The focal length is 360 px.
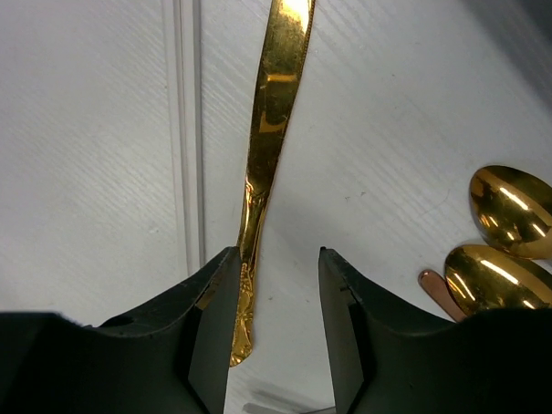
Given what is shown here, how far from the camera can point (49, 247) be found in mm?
188

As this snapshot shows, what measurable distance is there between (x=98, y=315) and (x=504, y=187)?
222mm

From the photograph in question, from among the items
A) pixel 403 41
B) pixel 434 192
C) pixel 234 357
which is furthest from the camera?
pixel 234 357

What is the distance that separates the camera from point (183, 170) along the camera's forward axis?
0.574 ft

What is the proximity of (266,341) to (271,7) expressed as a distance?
169 mm

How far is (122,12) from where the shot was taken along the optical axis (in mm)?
155

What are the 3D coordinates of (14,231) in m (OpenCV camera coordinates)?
(-0.136, 0.013, 0.185)

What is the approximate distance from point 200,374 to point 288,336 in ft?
0.43

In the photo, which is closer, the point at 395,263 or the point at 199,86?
the point at 199,86

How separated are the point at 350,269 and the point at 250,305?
9.6cm

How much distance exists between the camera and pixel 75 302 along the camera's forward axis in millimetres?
197

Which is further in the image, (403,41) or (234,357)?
(234,357)

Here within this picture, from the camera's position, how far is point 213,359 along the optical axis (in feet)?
0.30

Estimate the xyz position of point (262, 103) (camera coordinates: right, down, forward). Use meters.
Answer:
(-0.006, -0.048, 0.165)

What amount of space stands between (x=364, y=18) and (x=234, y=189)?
97 mm

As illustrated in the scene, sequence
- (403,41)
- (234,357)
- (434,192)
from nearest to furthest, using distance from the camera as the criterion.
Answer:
(403,41) < (434,192) < (234,357)

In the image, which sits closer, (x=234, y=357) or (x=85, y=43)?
(x=85, y=43)

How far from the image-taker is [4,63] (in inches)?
6.35

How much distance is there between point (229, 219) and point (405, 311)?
0.12m

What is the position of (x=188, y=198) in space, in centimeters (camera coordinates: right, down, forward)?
(-4.4, -0.4, 17.9)

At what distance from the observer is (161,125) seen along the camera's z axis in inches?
6.65

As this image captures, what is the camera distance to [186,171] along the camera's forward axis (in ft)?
0.57

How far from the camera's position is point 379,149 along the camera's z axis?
17.1cm
